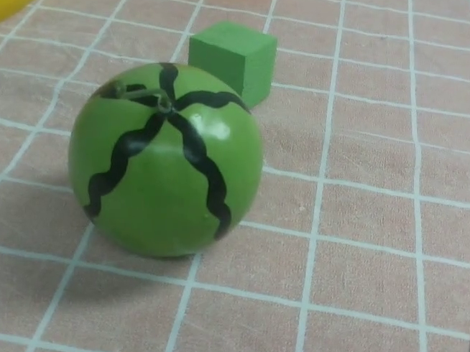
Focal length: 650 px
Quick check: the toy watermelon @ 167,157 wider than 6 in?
nope
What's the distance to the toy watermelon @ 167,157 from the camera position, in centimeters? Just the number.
22.5
